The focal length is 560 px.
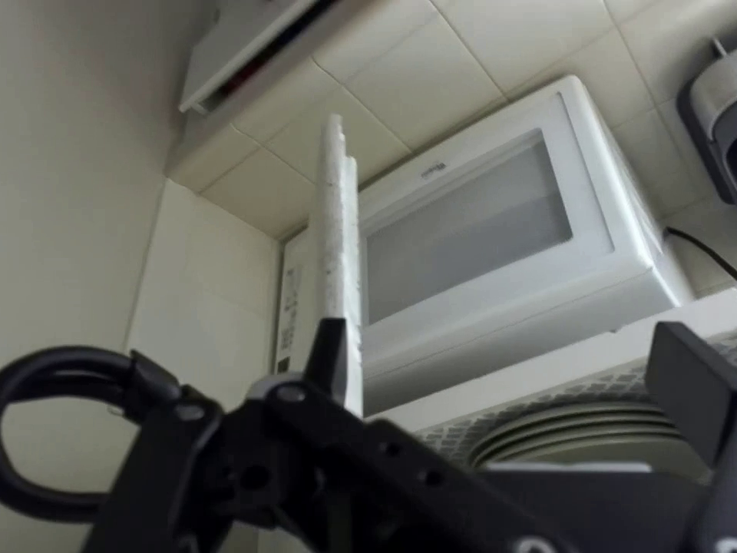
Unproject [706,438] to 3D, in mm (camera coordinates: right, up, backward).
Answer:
(79, -38, -128)

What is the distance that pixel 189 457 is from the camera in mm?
96

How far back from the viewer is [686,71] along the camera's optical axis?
71.1 cm

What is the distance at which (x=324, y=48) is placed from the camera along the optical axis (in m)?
0.69

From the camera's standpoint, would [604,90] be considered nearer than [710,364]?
No

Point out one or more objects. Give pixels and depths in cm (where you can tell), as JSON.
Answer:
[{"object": "white microwave", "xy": [494, 223], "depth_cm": 67.2}, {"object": "cabinet door", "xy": [339, 230]}, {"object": "open cupboard", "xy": [711, 316], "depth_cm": 47.7}]

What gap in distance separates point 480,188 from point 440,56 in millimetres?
169

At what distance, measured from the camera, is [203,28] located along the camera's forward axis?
3.405 ft

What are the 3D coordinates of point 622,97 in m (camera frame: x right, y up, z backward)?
(0.340, 0.239, -0.742)

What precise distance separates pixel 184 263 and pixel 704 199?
0.83 m

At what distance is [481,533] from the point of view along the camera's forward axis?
0.07 meters

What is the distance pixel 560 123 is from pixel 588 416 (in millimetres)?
343

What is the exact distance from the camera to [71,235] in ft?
2.27

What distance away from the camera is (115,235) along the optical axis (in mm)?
740

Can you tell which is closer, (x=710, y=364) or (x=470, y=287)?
(x=710, y=364)

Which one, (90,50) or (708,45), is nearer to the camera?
(708,45)

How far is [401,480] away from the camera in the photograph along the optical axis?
0.08m

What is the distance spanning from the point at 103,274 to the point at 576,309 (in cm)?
55.8
